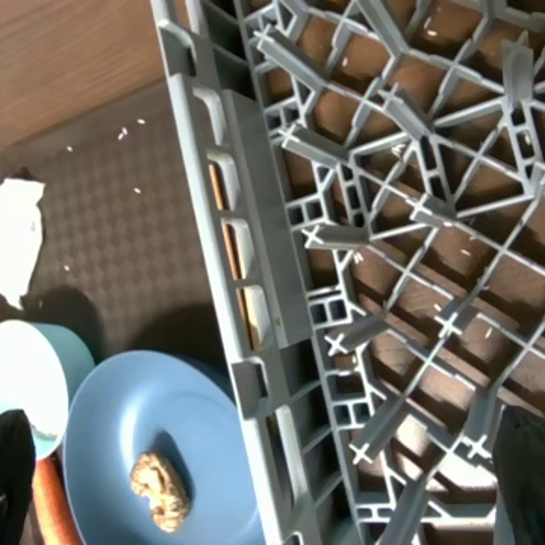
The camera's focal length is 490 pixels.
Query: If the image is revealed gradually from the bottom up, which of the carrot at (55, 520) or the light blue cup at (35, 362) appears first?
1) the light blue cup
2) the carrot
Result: 2)
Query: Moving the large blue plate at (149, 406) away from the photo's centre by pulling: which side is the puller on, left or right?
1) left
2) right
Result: 1)
